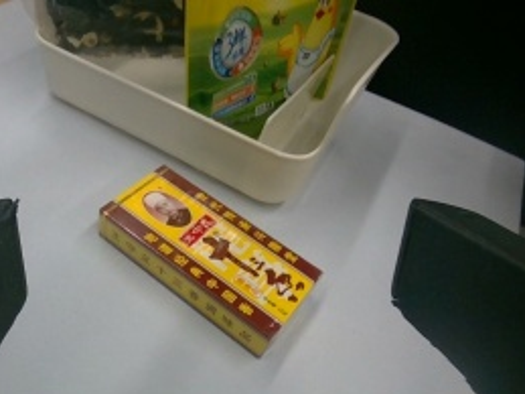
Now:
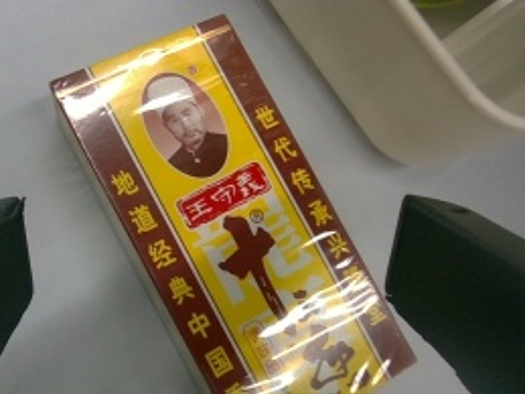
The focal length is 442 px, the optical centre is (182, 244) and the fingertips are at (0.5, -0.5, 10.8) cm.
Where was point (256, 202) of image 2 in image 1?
[213, 229]
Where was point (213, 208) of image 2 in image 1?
[195, 236]
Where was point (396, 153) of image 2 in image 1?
[270, 199]
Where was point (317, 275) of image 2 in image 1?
[256, 249]
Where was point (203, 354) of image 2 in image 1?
[220, 295]
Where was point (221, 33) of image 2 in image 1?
[166, 171]
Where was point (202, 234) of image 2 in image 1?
[195, 248]
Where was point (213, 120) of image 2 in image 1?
[178, 204]
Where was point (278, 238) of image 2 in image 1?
[230, 240]
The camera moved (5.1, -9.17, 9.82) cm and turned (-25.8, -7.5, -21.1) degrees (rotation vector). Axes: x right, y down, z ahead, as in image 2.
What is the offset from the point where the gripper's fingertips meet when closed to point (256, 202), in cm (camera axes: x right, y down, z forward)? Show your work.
In image 1: (213, 229)
Lens distortion: small
With the camera's turn undone = (213, 229) rotated by (25.8, 7.5, 21.1) degrees = (323, 41)
Disparity in y = 41 - 202 = -161 px
Pixels from centre = 41 - 244 = -203 px
Depth = (focal length * move down - pixels from centre * move ahead) / disparity = (442 * (-9.17) - (-203) * 9.82) / (-161) = (-4053.14 - (-1993.46)) / (-161) = -2059.68 / (-161) = 12.8 cm
Right of the camera = (x - centre x) * depth / focal length = (256 - 182) * 12.8 / 442 = 2.1 cm
Down from the camera = (y - centre y) * depth / focal length = (202 - 244) * 12.8 / 442 = -1.2 cm
Offset = (right, down, depth) - fingertips = (2.1, -1.2, 12.8) - (0.5, -0.5, 10.8) = (1.6, -0.7, 2.0) cm
Is that point where the fingertips would close? no
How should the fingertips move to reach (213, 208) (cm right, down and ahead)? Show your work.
In image 1: (195, 236)
Lens distortion: small
With the camera's turn undone = (195, 236) rotated by (25.8, 7.5, 21.1) degrees = (300, 42)
Disparity in y = 42 - 208 = -166 px
Pixels from centre = 42 - 244 = -202 px
Depth = (focal length * move down - pixels from centre * move ahead) / disparity = (442 * (-9.17) - (-202) * 9.82) / (-166) = (-4053.14 - (-1983.64)) / (-166) = -2069.5 / (-166) = 12.5 cm
Right of the camera = (x - centre x) * depth / focal length = (213 - 182) * 12.5 / 442 = 0.9 cm
Down from the camera = (y - centre y) * depth / focal length = (208 - 244) * 12.5 / 442 = -1.0 cm
Offset = (right, down, depth) - fingertips = (0.9, -1.0, 12.5) - (0.5, -0.5, 10.8) = (0.4, -0.5, 1.7) cm
Is that point where the fingertips would close? no
